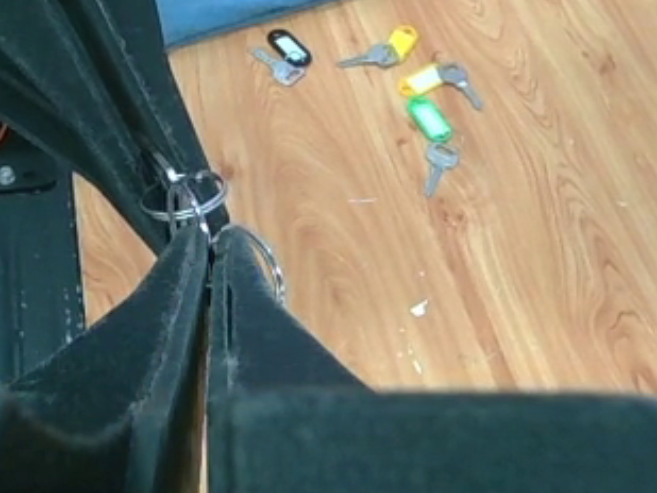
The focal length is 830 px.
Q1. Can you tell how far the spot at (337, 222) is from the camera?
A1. 61.8 cm

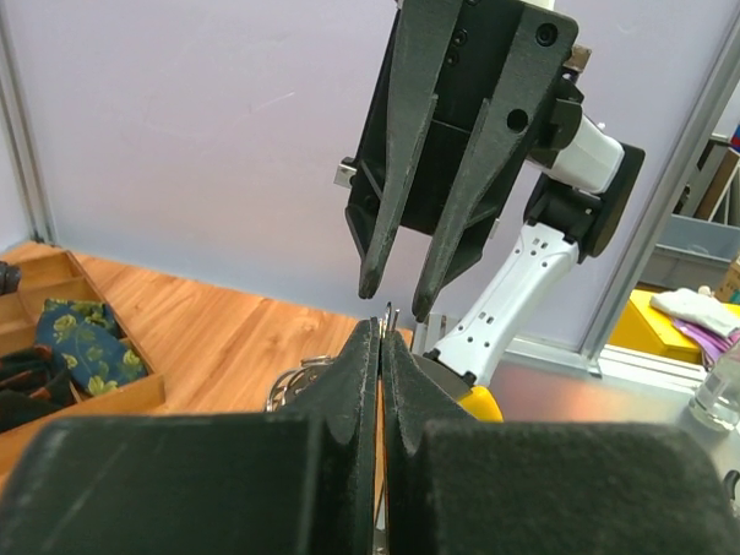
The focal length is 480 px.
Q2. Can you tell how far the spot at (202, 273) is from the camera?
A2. 89.9 cm

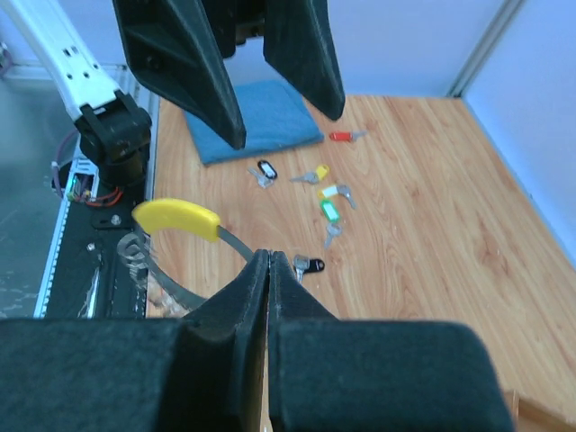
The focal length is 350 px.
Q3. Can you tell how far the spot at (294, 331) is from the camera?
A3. 3.3 cm

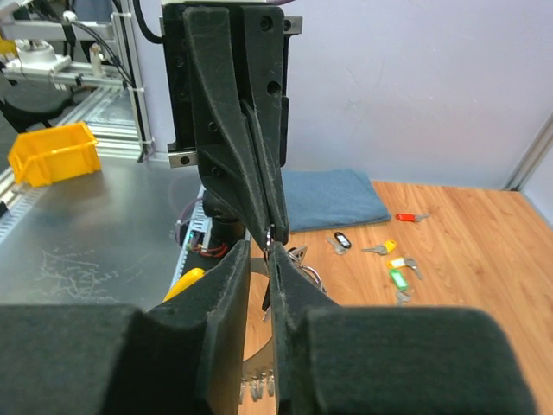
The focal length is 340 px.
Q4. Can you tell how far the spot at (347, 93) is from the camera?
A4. 79.9 cm

